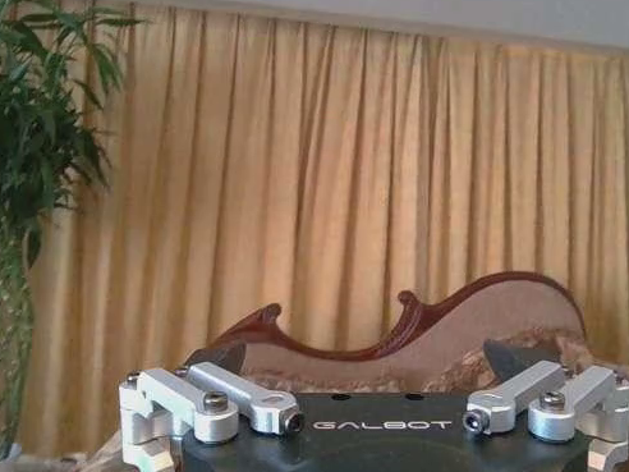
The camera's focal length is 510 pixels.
**Question:** Depth of the spot at [110, 188] from the viewer?
**Answer:** Looks like 2.55 metres.

**Question:** Please verify whether the lens is less than 3 metres from the spot at [92, 47].
**Answer:** yes

**Question:** For this image, determine the depth of the spot at [578, 180].
**Answer:** Depth: 2.78 metres.

**Question:** Guess how far the spot at [174, 326] is from the lens.
**Answer:** About 2.56 metres from the camera.

**Question:** How far into the scene is the spot at [179, 27], counting from the camera?
**Answer:** I'd say 2.63 metres.

**Question:** How far away from the viewer does the spot at [375, 303] sit?
**Answer:** Approximately 2.61 metres.

